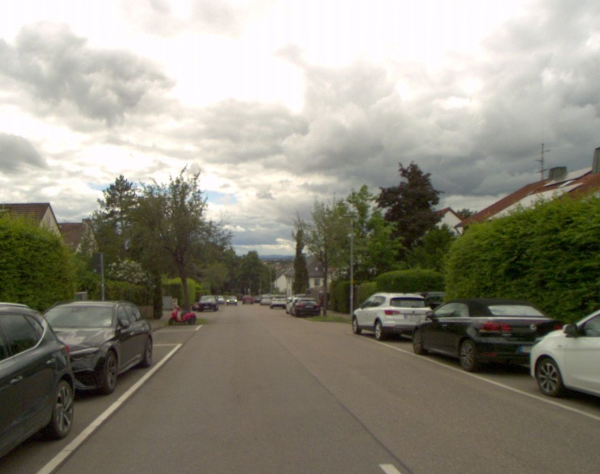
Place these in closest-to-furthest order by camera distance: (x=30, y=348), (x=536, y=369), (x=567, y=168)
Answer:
1. (x=30, y=348)
2. (x=536, y=369)
3. (x=567, y=168)

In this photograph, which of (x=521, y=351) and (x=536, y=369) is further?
(x=521, y=351)

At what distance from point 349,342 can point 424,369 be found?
19.2ft

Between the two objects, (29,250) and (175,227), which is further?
(175,227)

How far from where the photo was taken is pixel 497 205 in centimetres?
4340

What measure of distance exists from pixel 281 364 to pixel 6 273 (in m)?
6.67

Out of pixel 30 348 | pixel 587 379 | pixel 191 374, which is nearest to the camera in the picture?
pixel 30 348

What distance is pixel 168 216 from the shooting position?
95.0 feet

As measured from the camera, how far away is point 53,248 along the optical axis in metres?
13.4

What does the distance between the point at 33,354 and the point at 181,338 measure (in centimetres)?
1378

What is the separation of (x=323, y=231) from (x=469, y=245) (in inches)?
514

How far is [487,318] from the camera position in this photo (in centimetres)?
979

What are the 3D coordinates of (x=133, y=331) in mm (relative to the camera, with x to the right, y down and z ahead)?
(-3416, 1897, 9489)

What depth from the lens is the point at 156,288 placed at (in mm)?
33585

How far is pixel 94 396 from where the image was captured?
267 inches

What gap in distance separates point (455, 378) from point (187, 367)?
5705 mm

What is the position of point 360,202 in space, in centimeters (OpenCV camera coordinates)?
(457, -269, 4241)

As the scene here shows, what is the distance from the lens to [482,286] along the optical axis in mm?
17070

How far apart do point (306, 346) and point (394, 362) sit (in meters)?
3.81

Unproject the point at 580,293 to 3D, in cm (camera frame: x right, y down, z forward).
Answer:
(659, 143, 1278)

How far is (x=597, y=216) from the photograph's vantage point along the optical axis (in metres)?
13.1

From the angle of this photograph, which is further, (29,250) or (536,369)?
(29,250)

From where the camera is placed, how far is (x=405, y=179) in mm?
49140
